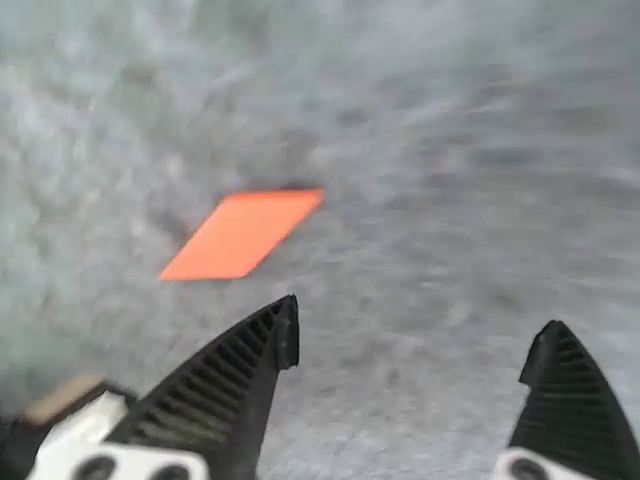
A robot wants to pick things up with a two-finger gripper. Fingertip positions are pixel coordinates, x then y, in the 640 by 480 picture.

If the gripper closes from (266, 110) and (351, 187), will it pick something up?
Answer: No

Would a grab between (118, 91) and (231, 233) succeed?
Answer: No

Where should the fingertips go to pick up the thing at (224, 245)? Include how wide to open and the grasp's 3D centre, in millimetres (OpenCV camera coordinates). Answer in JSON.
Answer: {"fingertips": [[187, 194], [282, 271]], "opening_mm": 49, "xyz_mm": [-38, -2, 182]}

